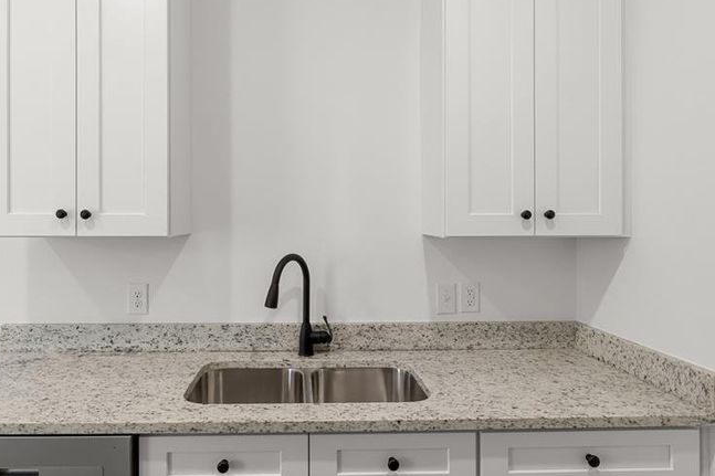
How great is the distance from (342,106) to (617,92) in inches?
34.7

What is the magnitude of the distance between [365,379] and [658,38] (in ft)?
4.39

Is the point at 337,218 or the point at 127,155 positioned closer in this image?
the point at 127,155

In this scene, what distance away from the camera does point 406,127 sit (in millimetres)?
2178

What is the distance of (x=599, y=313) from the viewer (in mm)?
2111

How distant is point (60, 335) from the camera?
2048 millimetres

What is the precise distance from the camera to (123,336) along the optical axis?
6.80ft

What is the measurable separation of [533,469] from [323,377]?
0.72 m

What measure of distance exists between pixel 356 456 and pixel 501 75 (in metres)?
1.17

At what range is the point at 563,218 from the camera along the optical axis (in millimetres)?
1902

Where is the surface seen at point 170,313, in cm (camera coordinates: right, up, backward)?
(-66, -27, -211)

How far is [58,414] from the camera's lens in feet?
4.58

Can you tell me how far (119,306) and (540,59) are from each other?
161cm

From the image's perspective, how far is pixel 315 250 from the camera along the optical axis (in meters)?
2.16

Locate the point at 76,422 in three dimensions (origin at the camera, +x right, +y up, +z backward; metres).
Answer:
(-0.65, -0.42, -1.36)

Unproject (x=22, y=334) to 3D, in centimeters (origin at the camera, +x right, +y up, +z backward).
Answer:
(-116, -33, -203)

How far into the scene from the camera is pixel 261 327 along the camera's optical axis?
212 centimetres

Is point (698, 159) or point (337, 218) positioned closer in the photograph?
point (698, 159)

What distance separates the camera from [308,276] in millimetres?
2038

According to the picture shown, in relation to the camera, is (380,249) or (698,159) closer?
(698,159)

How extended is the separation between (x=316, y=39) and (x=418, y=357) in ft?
3.82
